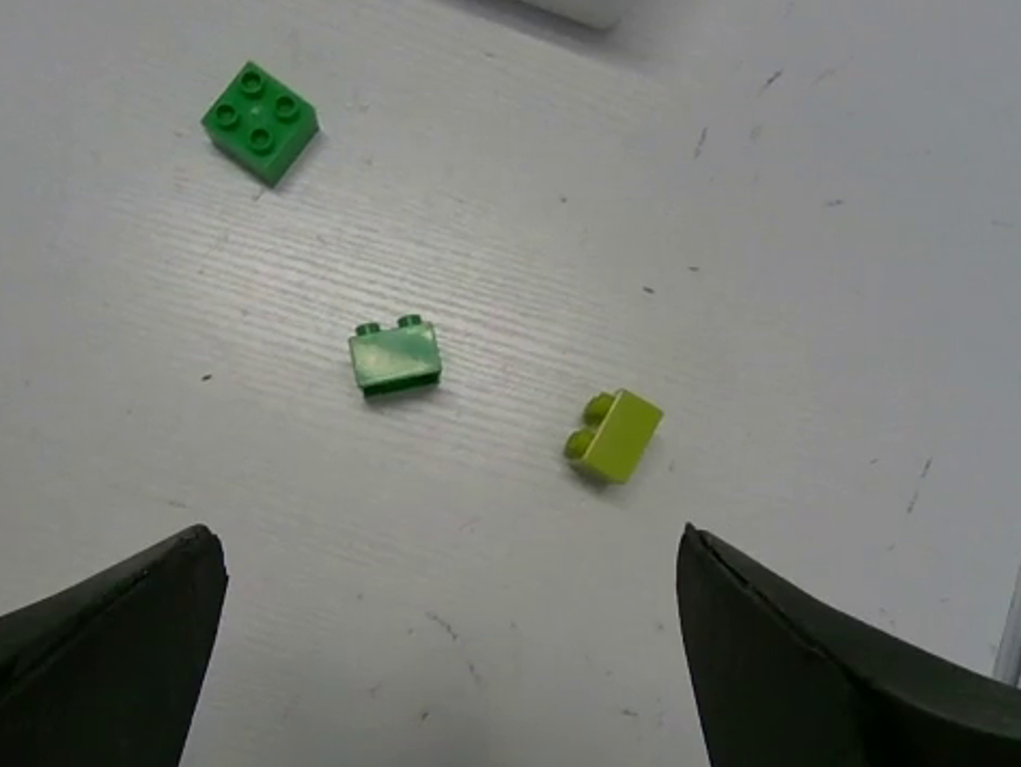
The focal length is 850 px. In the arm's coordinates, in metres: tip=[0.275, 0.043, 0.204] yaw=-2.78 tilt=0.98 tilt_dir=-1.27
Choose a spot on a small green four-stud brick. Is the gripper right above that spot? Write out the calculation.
Small green four-stud brick: pixel (390, 358)
Spot straight below the gripper: (428, 538)
Gap right in the image ≈ -0.015 m
Gap up in the image ≈ 0.065 m
Image right, in the arm's axes = (cos(yaw), sin(yaw)) = (cos(-2.78), sin(-2.78)) = (-0.935, -0.354)
Image up, in the arm's axes = (-sin(yaw), cos(yaw)) = (0.354, -0.935)
Move = gap right * image right + gap up * image up = -0.015 * (-0.935, -0.354) + 0.065 * (0.354, -0.935) = (0.037, -0.055) m
Goal = tip + move = (0.275, 0.043) + (0.037, -0.055) = (0.312, -0.012) m
Length of the move = sqrt(0.037^2 + (-0.055)^2) = 0.066 m
Lined up (within 0.02 m)? 0.066 >= 0.02, so no
